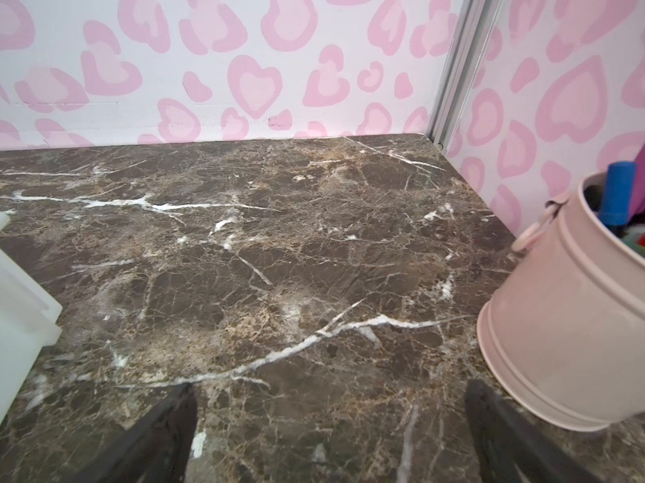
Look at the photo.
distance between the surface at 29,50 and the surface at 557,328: 21.9 inches
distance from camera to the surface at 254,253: 9.8 inches
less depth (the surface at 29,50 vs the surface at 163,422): the surface at 163,422
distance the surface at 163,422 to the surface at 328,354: 4.9 inches
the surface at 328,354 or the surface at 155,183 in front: the surface at 328,354
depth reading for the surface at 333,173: 13.5 inches
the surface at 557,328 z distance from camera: 5.4 inches
